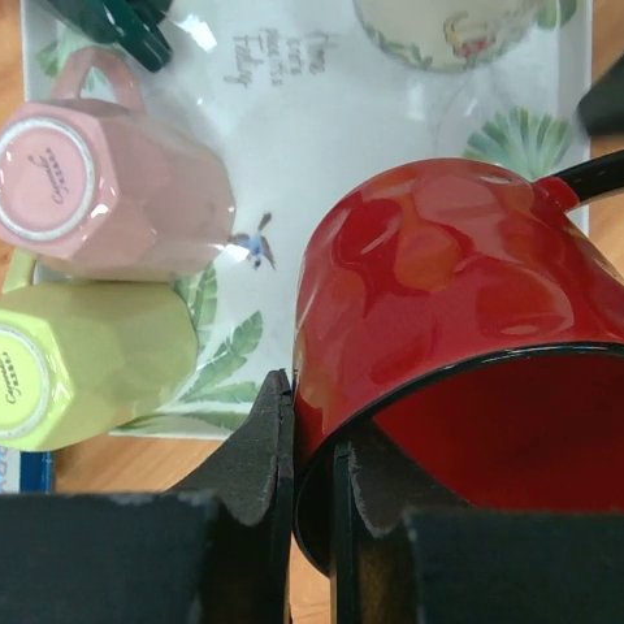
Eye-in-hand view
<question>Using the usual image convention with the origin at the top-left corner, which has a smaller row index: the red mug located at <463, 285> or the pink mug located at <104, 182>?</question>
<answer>the pink mug</answer>
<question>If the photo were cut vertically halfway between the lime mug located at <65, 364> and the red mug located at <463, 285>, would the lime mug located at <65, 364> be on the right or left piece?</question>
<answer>left</answer>
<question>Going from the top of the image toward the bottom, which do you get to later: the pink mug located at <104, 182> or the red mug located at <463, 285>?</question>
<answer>the red mug</answer>
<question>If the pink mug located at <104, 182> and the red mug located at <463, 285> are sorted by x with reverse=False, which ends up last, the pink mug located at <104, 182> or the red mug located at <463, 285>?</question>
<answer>the red mug</answer>
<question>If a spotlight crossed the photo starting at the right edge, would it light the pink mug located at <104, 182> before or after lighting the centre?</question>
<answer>after</answer>
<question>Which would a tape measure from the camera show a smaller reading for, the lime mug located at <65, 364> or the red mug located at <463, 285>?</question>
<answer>the red mug</answer>
